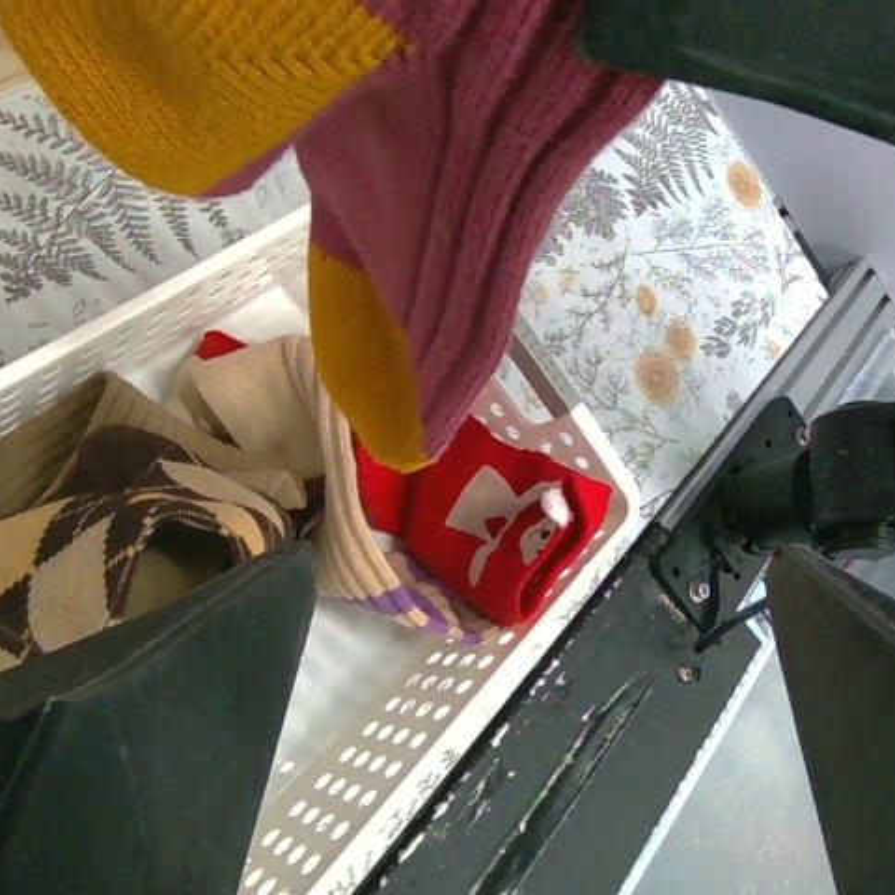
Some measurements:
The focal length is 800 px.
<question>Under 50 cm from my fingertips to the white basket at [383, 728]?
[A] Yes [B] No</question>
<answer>A</answer>
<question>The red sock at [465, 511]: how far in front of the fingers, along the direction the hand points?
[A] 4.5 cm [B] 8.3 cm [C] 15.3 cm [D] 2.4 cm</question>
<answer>C</answer>
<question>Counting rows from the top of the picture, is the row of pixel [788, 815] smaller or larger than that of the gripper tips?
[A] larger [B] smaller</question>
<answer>A</answer>
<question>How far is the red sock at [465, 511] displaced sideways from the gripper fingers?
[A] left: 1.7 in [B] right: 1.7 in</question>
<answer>A</answer>
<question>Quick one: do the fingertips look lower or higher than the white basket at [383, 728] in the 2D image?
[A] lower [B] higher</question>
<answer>B</answer>
